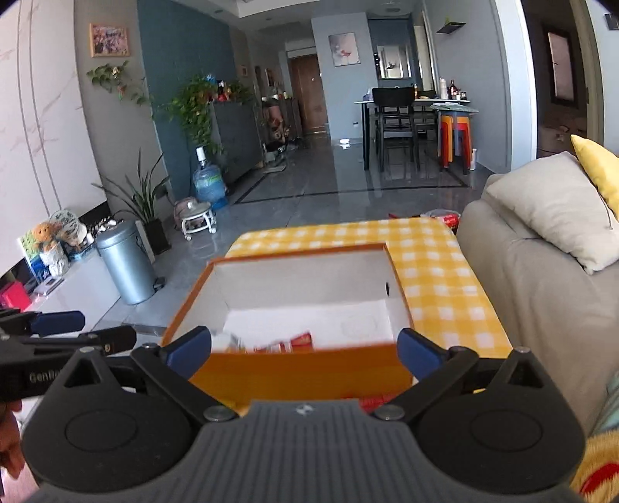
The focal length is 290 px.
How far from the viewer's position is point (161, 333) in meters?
1.115

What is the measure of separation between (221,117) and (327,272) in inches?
106.28

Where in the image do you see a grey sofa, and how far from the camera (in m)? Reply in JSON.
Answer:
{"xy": [541, 294], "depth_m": 0.453}

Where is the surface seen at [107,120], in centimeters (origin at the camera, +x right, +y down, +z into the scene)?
(-139.1, -98.4, 150.9)

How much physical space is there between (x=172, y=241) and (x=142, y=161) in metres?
0.699

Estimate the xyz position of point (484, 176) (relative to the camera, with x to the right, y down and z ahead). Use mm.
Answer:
(1685, -796, 2269)

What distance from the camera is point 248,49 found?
3.842 meters

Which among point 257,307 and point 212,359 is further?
point 257,307

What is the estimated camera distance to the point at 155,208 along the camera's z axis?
2.106 meters

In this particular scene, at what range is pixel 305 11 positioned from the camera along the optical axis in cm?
324.5

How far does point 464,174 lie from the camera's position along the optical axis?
240.8cm

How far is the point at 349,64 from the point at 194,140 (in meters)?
3.033

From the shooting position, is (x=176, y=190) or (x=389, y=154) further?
(x=389, y=154)

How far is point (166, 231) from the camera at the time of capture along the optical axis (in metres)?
2.194

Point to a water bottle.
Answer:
(207, 182)

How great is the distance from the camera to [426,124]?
291.2cm

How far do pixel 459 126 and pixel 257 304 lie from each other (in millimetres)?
2582

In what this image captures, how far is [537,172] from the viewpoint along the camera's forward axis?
0.579 meters

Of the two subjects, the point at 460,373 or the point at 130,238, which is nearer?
the point at 460,373
